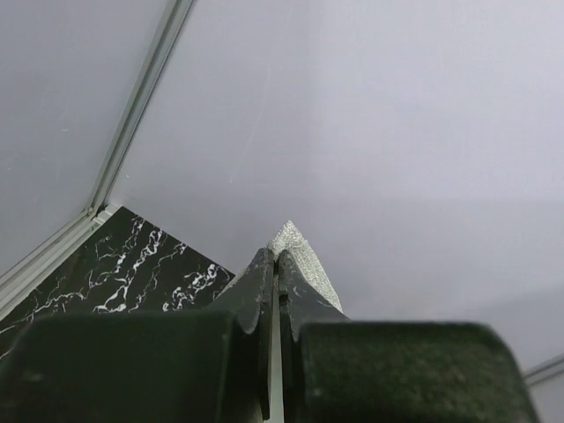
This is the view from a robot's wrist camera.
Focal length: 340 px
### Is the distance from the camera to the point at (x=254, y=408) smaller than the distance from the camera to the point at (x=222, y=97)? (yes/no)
yes

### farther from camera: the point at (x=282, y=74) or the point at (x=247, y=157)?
point at (x=247, y=157)

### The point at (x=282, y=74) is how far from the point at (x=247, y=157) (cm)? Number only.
18.2

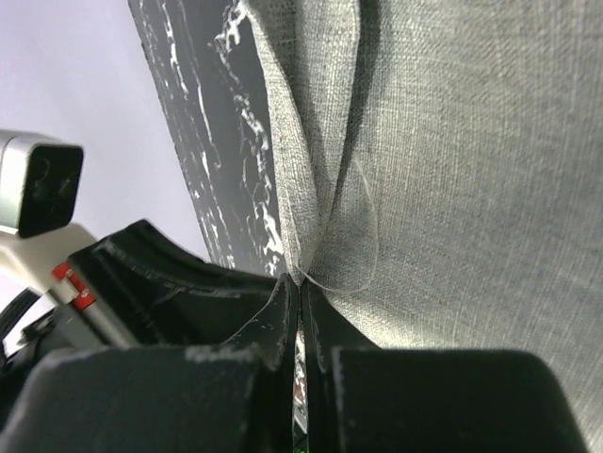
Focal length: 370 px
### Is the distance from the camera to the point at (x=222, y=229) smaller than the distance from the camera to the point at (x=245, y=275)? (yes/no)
no

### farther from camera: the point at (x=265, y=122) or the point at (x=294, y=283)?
point at (x=265, y=122)

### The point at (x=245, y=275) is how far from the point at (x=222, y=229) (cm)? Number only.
20.8

